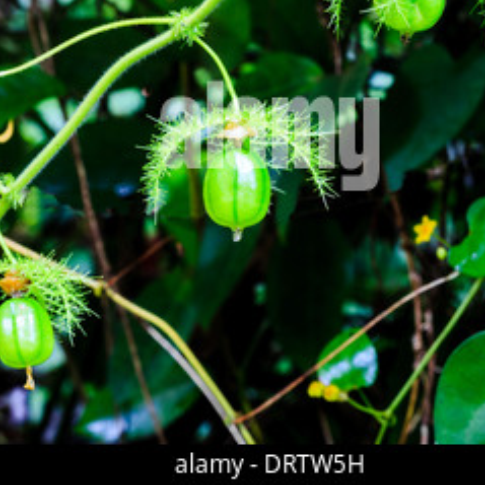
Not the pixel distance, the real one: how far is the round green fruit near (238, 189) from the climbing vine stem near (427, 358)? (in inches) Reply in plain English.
Taking depth into account, the round green fruit near (238, 189) and the climbing vine stem near (427, 358) are 5.8 in apart.
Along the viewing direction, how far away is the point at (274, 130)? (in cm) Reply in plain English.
The distance between the lens and the point at (274, 130) is 36.2 cm.
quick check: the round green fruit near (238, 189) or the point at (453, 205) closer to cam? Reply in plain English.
Looking at the round green fruit near (238, 189) and the point at (453, 205), what sits nearer the lens is the round green fruit near (238, 189).
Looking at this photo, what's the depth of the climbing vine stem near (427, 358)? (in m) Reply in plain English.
The climbing vine stem near (427, 358) sits 0.461 m from the camera.
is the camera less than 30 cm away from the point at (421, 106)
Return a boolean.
false
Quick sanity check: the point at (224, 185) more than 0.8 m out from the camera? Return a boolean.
false
